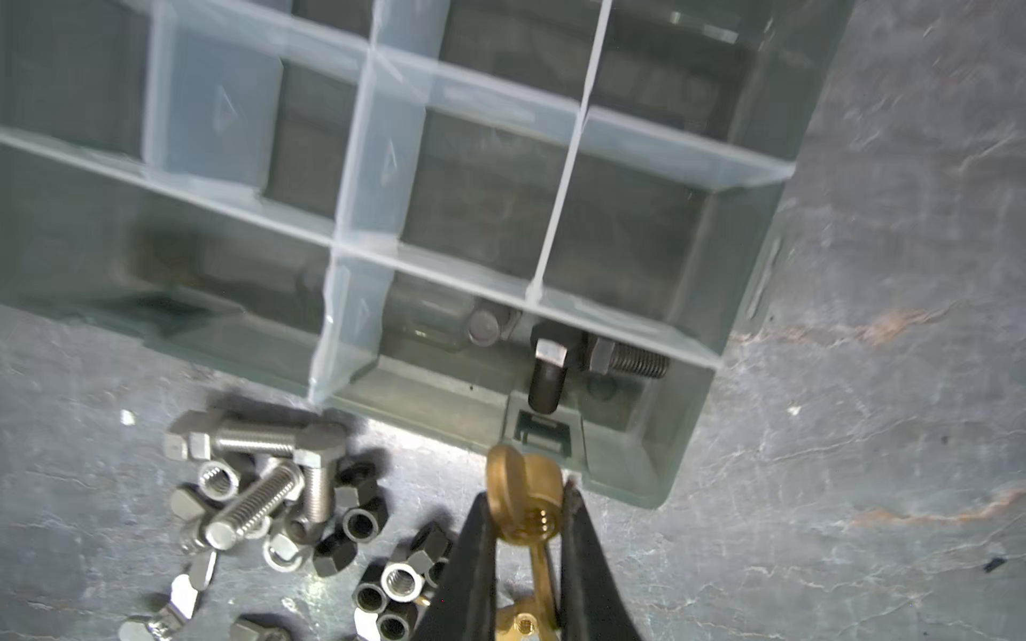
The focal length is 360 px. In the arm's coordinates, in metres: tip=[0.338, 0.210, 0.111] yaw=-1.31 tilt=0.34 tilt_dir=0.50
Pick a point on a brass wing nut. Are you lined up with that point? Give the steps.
Brass wing nut: at (516, 471)
Going straight down, the gripper lands at: (522, 516)
Offset right in the picture ≈ -0.001 m
Offset up in the picture ≈ 0.011 m
Picture right, in the arm's axes = (cos(yaw), sin(yaw)) = (cos(-1.31), sin(-1.31)) = (0.258, -0.966)
Picture up, in the arm's axes = (-sin(yaw), cos(yaw)) = (0.966, 0.258)
Move = offset right × picture right + offset up × picture up = -0.001 × (0.258, -0.966) + 0.011 × (0.966, 0.258) = (0.010, 0.004) m
New position = tip + move = (0.338, 0.210) + (0.010, 0.004) = (0.348, 0.214) m
Distance to move = √(0.010² + 0.004²) = 0.011 m
Lined up (within 0.02 m)? 0.011 < 0.02, so yes
